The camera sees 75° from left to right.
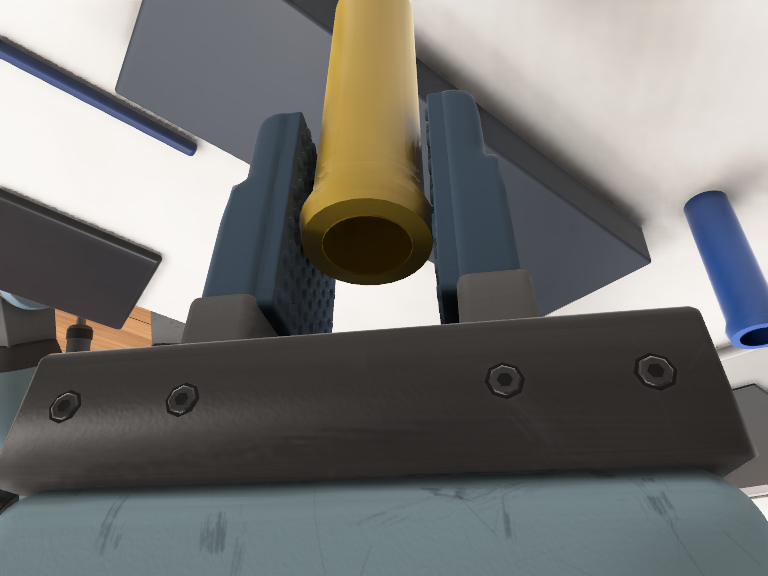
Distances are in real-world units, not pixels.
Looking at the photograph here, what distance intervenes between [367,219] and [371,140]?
2.2 cm

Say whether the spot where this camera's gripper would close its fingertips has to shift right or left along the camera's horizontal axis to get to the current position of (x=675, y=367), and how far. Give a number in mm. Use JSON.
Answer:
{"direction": "right", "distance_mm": 37}

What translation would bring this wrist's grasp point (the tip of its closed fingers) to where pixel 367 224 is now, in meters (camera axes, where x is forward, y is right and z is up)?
(-0.009, -0.002, -0.016)

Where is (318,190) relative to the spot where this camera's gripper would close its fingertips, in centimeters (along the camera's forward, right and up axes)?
(-3.3, -1.1, -1.3)

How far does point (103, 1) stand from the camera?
9.23 inches

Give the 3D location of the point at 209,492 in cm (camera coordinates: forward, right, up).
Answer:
(6.3, -2.2, -2.5)

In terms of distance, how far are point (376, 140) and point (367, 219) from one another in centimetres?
2.2

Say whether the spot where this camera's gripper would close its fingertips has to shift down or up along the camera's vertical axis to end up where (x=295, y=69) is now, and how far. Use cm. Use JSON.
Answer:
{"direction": "up", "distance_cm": 6.5}

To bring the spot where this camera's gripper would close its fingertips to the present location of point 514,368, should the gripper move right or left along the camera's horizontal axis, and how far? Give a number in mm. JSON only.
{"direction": "right", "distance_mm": 18}

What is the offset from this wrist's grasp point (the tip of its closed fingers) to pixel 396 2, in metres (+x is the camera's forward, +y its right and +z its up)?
(0.014, 0.005, 0.049)

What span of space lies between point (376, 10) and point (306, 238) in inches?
2.94

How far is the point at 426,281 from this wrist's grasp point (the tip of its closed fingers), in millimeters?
269

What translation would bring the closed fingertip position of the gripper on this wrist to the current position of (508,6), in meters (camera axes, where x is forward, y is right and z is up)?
(0.096, 0.057, 0.094)

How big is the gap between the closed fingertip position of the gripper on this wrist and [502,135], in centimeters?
15.6

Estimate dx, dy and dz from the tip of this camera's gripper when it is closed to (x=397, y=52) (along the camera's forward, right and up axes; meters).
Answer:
(-0.002, 0.005, 0.027)

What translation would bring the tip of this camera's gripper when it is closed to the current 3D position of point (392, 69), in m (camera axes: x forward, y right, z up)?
(-0.008, 0.004, 0.021)

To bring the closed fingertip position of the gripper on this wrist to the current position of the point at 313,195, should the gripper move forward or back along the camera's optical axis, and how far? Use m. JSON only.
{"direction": "back", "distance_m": 0.032}

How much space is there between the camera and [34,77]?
0.27m

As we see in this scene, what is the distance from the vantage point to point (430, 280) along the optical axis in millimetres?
391

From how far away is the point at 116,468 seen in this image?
0.07 m
